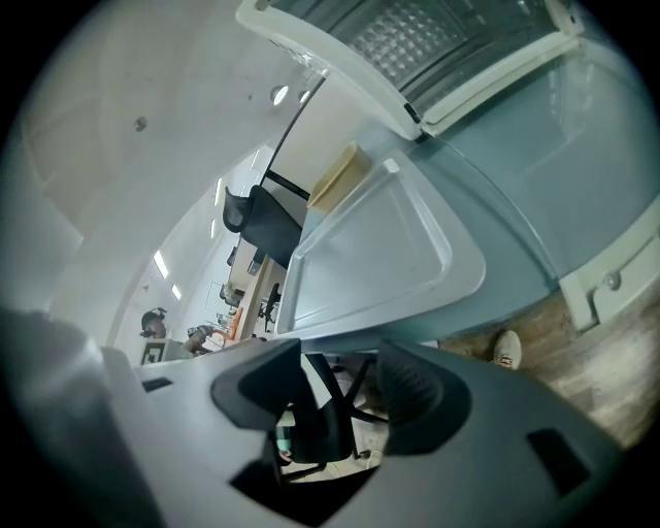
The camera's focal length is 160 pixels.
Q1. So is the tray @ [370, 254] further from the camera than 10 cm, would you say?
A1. Yes.

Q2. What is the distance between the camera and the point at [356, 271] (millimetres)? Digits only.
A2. 180

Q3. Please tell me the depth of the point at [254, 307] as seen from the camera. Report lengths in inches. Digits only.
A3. 36.1

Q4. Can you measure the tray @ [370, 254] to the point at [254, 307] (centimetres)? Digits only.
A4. 99.0

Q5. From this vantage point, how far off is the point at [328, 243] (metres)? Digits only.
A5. 0.286

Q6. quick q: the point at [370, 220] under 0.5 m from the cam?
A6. Yes.

